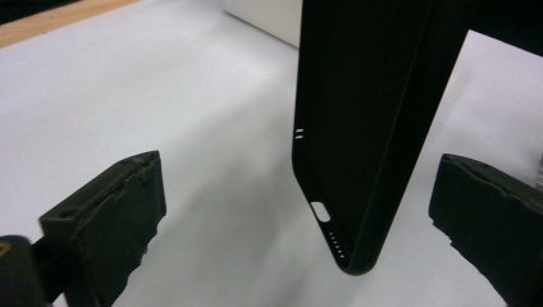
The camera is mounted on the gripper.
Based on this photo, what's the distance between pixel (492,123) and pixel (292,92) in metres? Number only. 0.205
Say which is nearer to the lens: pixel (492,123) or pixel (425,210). pixel (425,210)
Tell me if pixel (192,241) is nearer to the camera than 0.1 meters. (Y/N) N
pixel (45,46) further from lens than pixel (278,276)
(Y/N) Y
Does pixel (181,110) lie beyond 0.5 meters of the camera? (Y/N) N
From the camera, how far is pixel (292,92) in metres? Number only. 0.284
